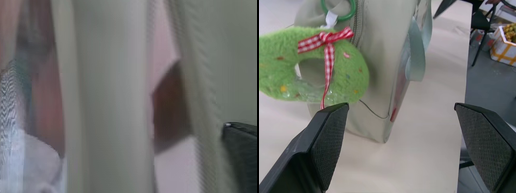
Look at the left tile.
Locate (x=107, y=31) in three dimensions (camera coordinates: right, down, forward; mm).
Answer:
(-5, -14, 82)

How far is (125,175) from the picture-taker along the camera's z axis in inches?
3.23

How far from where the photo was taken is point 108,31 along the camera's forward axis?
8.2 centimetres

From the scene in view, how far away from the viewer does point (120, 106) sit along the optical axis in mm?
83

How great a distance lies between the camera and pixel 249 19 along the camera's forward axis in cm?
10.1

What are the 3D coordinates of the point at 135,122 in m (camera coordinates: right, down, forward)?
(0.001, 0.006, 0.084)

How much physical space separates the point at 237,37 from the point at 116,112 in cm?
4.0

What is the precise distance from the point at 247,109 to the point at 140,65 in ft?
0.11

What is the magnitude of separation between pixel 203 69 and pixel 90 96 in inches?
1.55

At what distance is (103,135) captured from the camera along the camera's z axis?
8.2 centimetres

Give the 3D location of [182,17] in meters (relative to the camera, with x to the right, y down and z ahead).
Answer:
(0.014, -0.021, 0.109)

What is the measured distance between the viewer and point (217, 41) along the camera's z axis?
106 millimetres

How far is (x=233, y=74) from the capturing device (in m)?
0.10

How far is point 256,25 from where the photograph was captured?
0.10 meters

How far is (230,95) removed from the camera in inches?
4.09

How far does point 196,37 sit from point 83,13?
39mm
